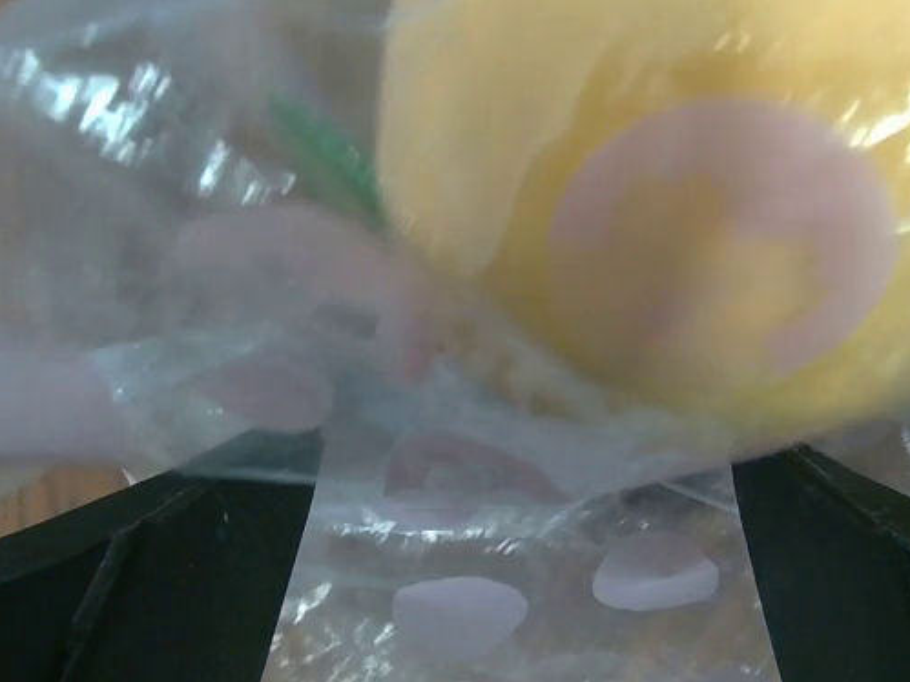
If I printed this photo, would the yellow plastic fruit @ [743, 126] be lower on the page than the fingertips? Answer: Nope.
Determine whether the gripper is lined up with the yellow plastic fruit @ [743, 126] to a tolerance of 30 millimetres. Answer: Nope.
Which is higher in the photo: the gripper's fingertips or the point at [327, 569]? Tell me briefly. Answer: In the photo, the gripper's fingertips appear higher than the point at [327, 569].
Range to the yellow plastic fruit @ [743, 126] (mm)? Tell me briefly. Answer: About 107 millimetres.
